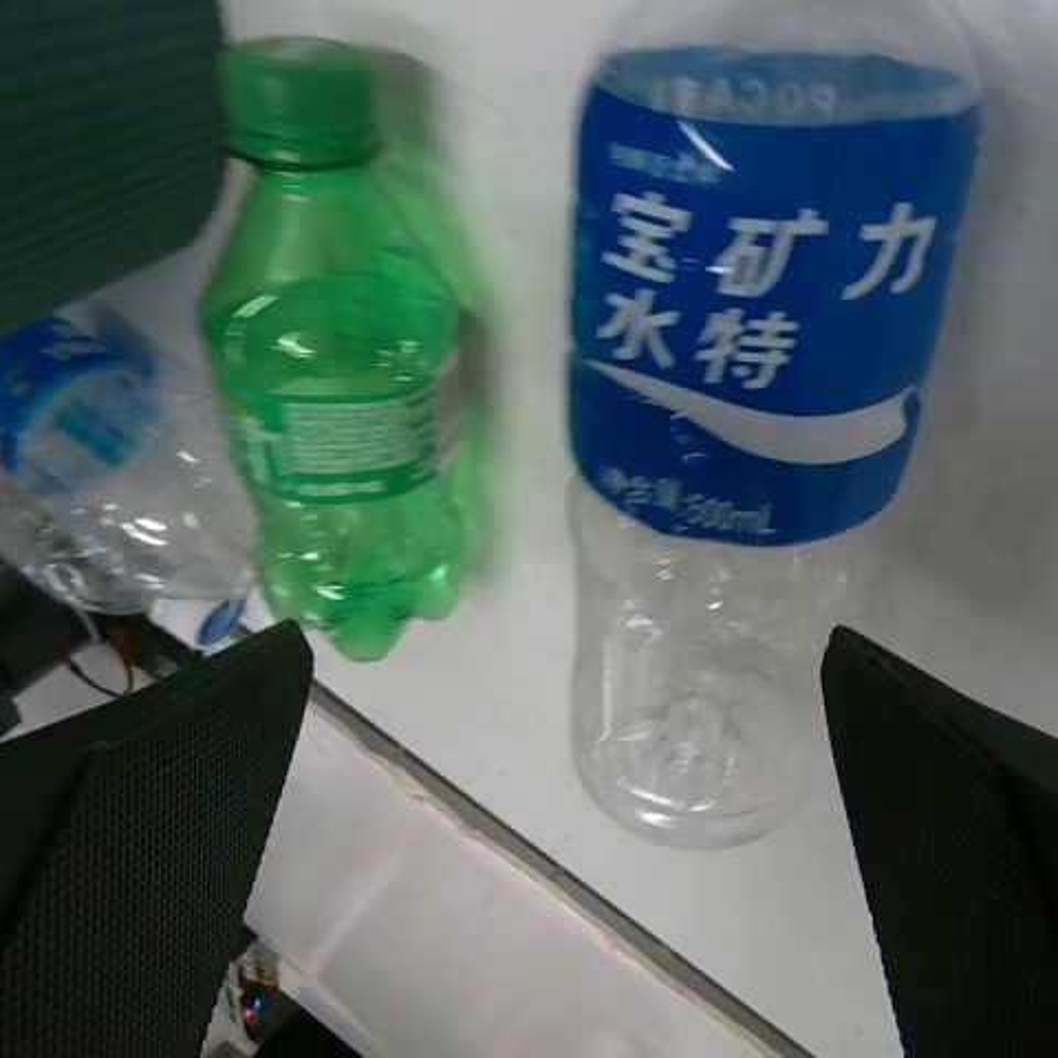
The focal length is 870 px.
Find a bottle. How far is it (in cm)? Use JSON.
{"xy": [779, 153], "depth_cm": 11.5}
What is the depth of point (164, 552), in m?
0.326
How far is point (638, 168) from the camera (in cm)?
12.2
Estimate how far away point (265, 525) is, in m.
0.235
